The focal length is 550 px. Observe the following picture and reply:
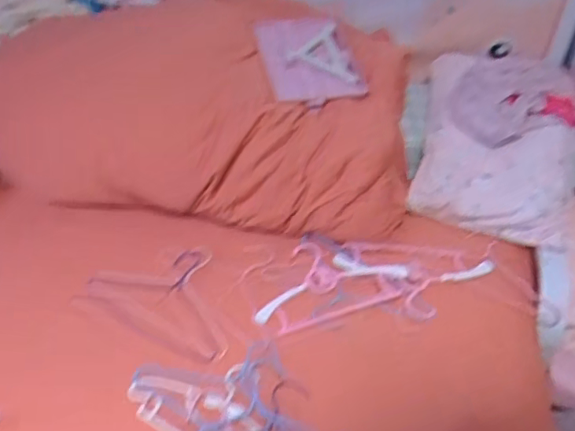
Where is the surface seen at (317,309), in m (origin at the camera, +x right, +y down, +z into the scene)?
(0.051, 0.165, 0.973)

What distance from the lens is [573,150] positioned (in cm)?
121.2

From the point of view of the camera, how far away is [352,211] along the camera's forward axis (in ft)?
3.521

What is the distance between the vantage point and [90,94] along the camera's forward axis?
1182 mm

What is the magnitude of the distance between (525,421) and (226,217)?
619 mm

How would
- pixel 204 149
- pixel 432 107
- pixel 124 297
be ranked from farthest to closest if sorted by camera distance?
pixel 432 107, pixel 204 149, pixel 124 297

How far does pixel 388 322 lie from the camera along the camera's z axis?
0.969m

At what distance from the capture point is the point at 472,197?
1.149 meters

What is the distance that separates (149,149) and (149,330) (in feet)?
1.485

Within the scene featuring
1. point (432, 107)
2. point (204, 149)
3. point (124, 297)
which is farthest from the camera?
point (432, 107)

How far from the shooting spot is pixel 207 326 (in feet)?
3.119

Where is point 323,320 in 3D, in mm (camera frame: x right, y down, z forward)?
(61, 181, 959)

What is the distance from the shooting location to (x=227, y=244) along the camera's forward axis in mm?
1080

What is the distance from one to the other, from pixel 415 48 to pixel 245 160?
479 millimetres

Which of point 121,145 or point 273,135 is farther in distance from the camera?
point 121,145

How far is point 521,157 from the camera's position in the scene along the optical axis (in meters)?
1.156

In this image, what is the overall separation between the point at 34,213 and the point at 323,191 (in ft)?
2.063

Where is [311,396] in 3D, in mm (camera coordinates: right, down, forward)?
(36, 281, 859)

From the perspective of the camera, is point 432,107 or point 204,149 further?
point 432,107

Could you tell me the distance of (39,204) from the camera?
117.1cm

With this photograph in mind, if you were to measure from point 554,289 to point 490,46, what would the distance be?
571mm

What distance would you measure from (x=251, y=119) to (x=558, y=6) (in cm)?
77.8

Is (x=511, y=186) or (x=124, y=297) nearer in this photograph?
(x=124, y=297)
